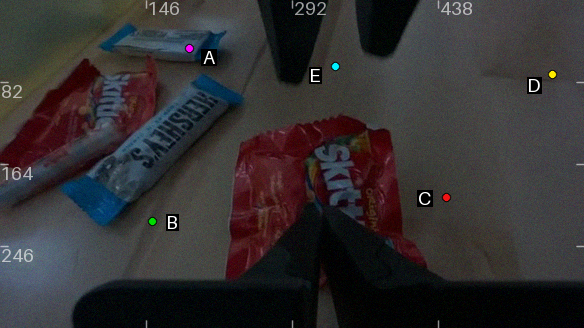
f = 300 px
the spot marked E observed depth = 0.182 m
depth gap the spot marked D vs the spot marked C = 0.035 m
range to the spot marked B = 0.130 m
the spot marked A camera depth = 0.193 m
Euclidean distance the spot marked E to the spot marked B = 0.134 m
